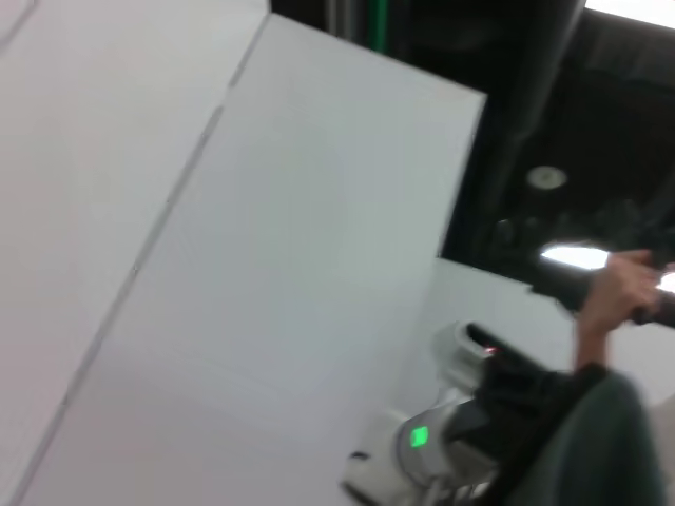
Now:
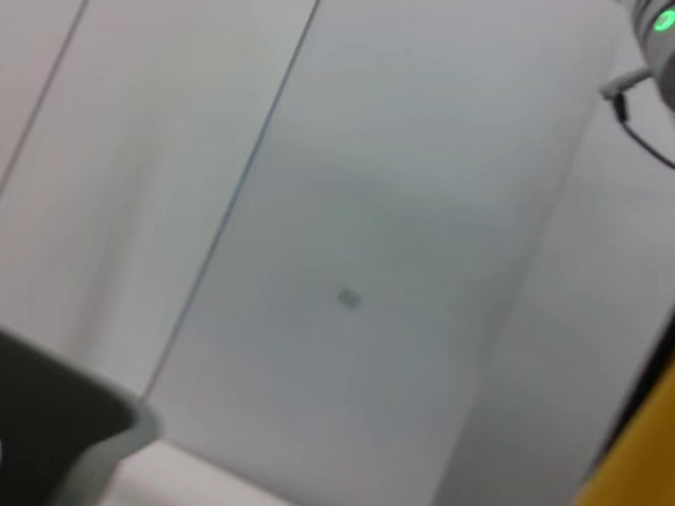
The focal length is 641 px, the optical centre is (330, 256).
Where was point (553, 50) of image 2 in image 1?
[382, 275]
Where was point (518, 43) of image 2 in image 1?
[351, 269]
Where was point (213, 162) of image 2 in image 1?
[36, 382]
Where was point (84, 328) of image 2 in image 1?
out of view
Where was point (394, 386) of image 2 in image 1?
out of view
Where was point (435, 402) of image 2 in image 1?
out of view
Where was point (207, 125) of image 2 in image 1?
[30, 343]
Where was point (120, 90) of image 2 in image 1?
out of view
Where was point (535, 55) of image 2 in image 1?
[367, 280]
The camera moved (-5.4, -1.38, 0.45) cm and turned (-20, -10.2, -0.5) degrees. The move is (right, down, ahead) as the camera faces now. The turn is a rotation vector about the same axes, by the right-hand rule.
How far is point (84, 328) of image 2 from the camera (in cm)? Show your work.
Match in image 1: out of view, so can't triangulate
Estimated depth ≈ 67.7 cm
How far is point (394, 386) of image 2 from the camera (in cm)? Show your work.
Match in image 1: out of view, so can't triangulate
Estimated depth ≈ 82.9 cm
